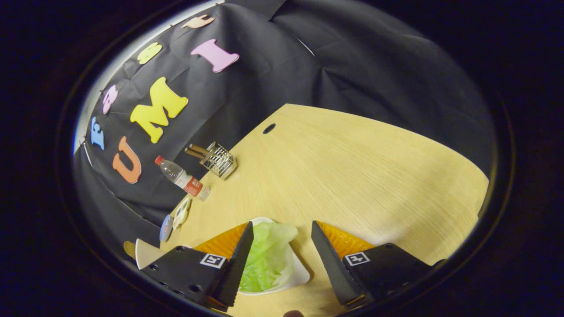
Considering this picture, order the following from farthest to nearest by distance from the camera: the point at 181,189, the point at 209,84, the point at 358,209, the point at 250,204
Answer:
the point at 181,189 > the point at 209,84 > the point at 250,204 > the point at 358,209

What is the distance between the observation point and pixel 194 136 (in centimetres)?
64.5

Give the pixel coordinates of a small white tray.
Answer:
(299,275)

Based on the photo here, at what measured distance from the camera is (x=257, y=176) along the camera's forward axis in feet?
1.041

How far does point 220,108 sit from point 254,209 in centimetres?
64.4

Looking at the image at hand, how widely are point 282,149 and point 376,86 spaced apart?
0.540 m

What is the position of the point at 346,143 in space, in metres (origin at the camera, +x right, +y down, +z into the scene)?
(0.102, -0.033, 0.225)

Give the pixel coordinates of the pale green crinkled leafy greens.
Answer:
(266, 255)

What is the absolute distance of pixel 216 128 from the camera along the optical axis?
67.6 cm

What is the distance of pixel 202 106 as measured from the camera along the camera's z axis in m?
0.597

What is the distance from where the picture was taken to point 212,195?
40.0 cm

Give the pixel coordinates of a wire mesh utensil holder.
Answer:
(217, 159)

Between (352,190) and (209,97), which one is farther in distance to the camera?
(209,97)

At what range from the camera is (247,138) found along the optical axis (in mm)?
539

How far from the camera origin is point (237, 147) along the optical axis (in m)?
0.545

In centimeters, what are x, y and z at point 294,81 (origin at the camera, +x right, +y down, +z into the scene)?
(4.7, -50.9, 67.8)

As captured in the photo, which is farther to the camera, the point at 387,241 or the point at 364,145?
the point at 364,145

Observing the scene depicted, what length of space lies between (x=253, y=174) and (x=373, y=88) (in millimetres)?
642

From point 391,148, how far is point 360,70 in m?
0.540

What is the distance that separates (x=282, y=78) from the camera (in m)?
0.655
